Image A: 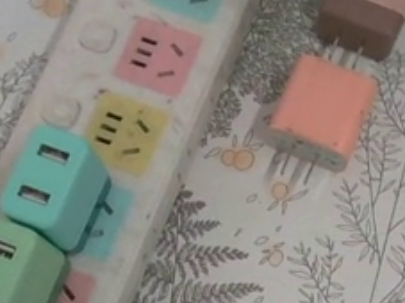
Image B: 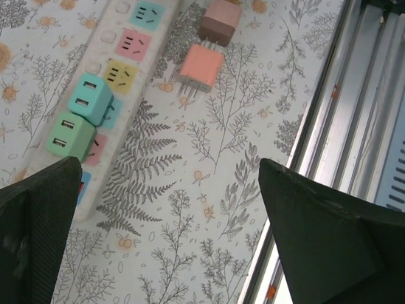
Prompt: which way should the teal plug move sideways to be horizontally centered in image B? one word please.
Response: right

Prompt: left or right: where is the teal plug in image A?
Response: left

